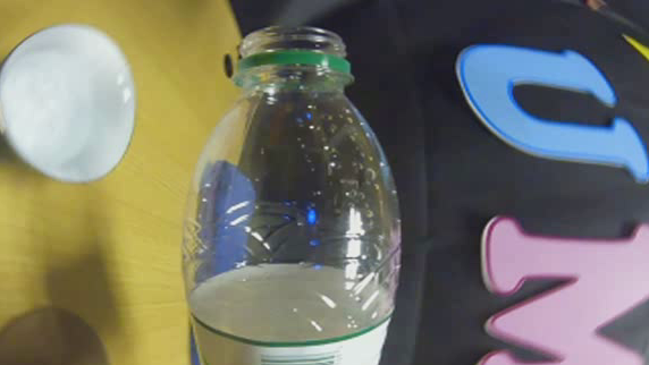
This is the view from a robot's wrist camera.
Q: How far is the spot at 259,127 from me, looking through this camera? Give it in centimeters.
A: 9.5 cm
Q: Determine the distance from the spot at 268,191 to the spot at 259,127. Give it in centimeters.
A: 2.0 cm
Q: Looking at this photo, what's the depth of the spot at 268,191? Give it in centimeters.
A: 9.0 cm
Q: With the spot at 207,194 as zero, what's the depth of the spot at 428,324? Give it in centimeters.
A: 40.0 cm
